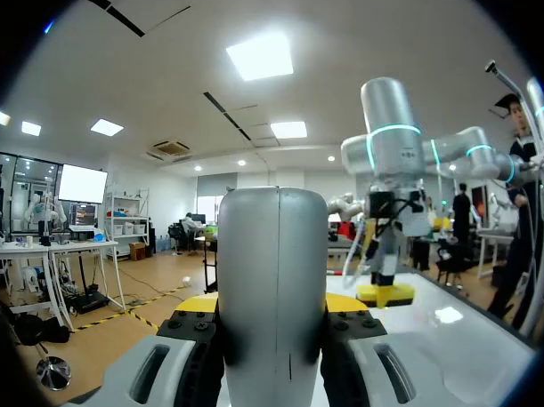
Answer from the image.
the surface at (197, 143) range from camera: 3.68 m.
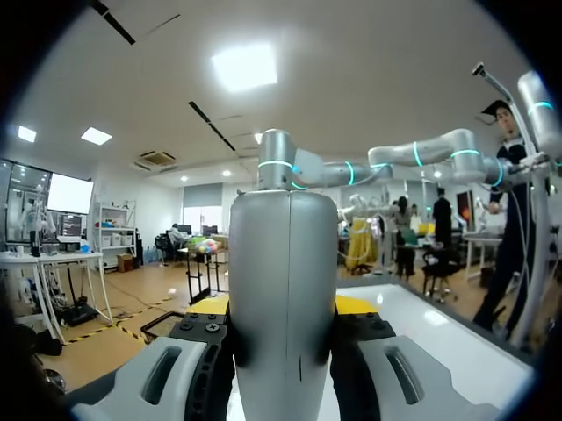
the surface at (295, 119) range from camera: 2.59 m.
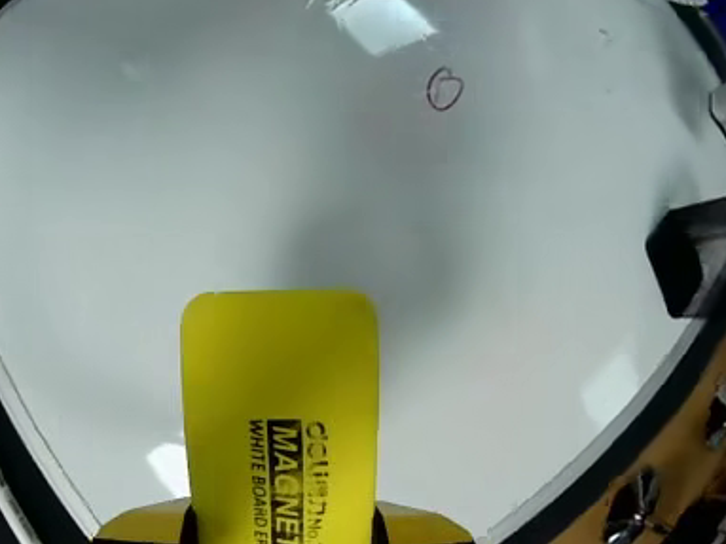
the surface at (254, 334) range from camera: 0.09 m.
